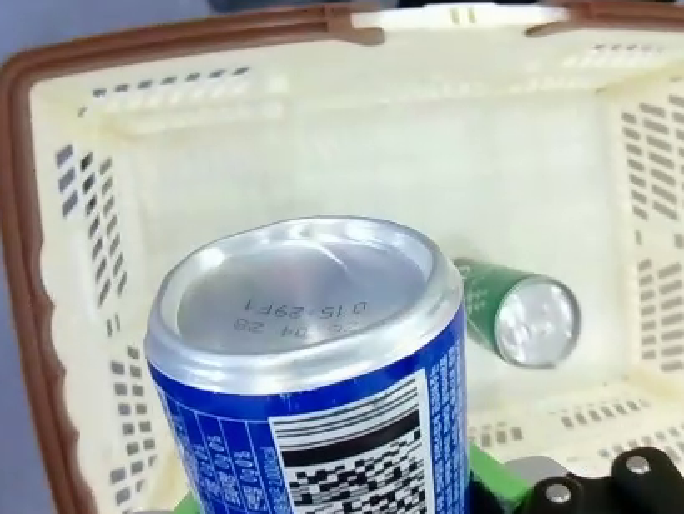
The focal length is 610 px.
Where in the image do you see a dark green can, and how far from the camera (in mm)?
[519, 317], 308 mm

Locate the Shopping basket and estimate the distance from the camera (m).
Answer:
[29,354], 0.214 m

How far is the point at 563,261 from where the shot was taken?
44.6 cm

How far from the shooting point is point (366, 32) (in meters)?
0.232

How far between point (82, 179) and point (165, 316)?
0.748 feet

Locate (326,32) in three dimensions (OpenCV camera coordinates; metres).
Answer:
(-0.005, -0.089, 0.228)

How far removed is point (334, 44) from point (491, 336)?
0.565 ft

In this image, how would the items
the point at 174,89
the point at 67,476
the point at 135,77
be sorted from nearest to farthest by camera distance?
the point at 67,476 → the point at 135,77 → the point at 174,89

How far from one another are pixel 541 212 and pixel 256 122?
0.726 feet

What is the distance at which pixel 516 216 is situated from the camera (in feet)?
1.442

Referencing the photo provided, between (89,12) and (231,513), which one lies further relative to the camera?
(89,12)

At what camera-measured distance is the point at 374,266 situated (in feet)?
0.325

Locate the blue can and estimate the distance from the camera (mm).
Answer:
(311,404), 81 mm

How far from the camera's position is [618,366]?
45.4cm

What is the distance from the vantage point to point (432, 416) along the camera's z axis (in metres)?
0.092

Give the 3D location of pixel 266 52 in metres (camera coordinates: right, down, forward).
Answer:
(-0.030, -0.084, 0.237)

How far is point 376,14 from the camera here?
23.0 centimetres

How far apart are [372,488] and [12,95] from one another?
20.7 cm

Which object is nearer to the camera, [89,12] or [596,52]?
[596,52]

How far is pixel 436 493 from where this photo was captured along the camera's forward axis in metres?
0.097
